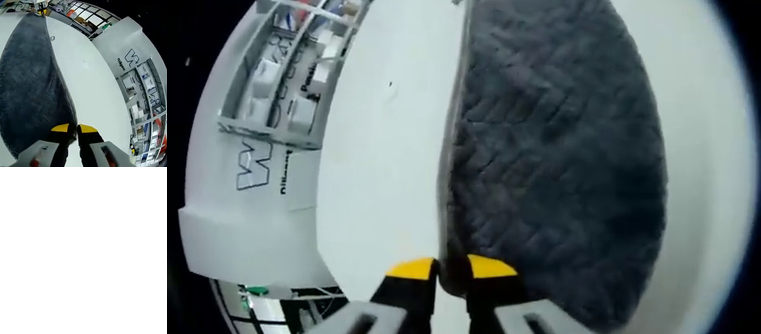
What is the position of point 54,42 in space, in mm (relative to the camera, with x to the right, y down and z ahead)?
(-121, -183, 270)

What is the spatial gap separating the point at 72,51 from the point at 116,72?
2.179m

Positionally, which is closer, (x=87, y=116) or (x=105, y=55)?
(x=87, y=116)

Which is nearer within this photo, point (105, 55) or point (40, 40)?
point (40, 40)

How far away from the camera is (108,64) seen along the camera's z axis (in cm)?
231.4

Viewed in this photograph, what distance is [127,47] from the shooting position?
6.280 feet

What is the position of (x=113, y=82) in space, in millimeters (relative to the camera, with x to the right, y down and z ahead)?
(286, -15, 646)

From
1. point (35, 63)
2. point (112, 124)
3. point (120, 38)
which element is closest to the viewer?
point (35, 63)

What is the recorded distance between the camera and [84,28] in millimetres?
1907

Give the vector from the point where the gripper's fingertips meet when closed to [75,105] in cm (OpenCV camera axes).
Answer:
(-1.7, -0.4, 6.9)

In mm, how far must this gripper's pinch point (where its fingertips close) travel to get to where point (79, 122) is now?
63

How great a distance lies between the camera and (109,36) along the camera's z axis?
2.138m

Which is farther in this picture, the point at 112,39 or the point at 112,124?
the point at 112,39

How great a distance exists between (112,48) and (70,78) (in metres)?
2.526

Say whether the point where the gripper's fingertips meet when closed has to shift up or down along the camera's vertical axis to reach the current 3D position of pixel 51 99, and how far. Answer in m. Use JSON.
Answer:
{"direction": "up", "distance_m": 0.033}

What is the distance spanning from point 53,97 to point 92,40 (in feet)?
9.530

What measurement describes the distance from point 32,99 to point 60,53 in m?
0.217

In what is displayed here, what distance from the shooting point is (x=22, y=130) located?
2.73 inches

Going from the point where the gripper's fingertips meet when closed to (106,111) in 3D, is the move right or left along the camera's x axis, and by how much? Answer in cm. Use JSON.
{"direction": "right", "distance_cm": 10.9}

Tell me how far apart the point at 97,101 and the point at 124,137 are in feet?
1.285

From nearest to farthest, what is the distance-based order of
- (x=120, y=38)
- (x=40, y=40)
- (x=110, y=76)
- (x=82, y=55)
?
(x=40, y=40) < (x=82, y=55) < (x=110, y=76) < (x=120, y=38)

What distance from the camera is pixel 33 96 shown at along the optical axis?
0.112 meters

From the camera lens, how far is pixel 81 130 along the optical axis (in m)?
0.079

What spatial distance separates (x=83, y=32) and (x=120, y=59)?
151.8cm

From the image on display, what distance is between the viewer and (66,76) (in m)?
0.222

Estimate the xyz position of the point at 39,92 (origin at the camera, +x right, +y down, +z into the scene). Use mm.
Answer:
(-85, 17, 125)

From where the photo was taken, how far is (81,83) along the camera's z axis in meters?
0.266
